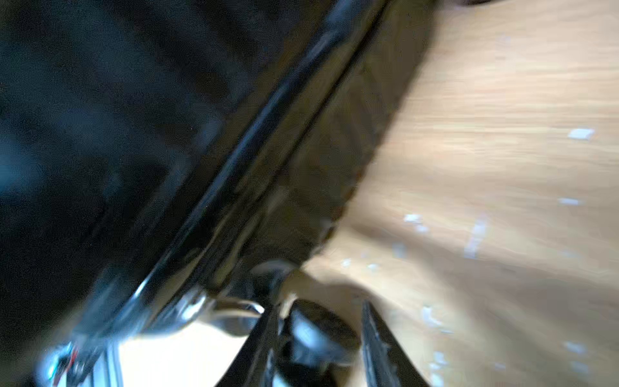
the wheel at (311, 334) from gripper fingertips: 41 millimeters.
